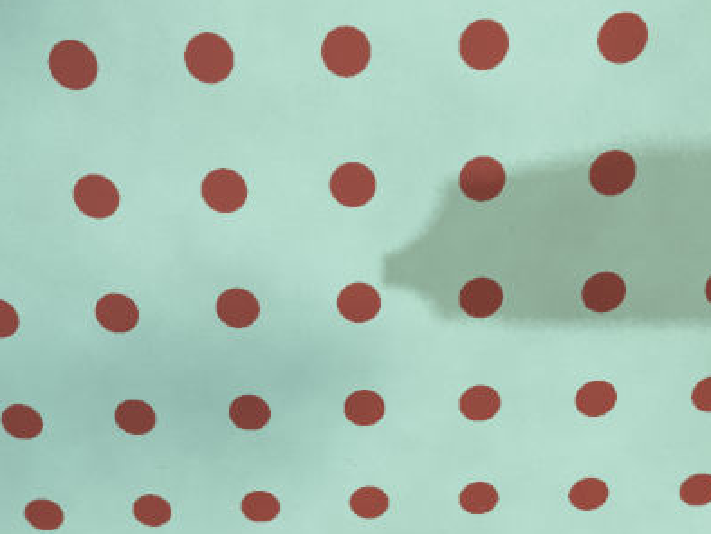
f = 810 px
| 3D distance between the surface at x=49, y=215 and the surface at x=572, y=85 (mm) | 144 |
| 3D distance between the surface at x=219, y=349 and the surface at x=123, y=251 (mm) | 39 |
| 3D distance between the surface at x=439, y=336 and the surface at x=385, y=381 (mm) | 22 |
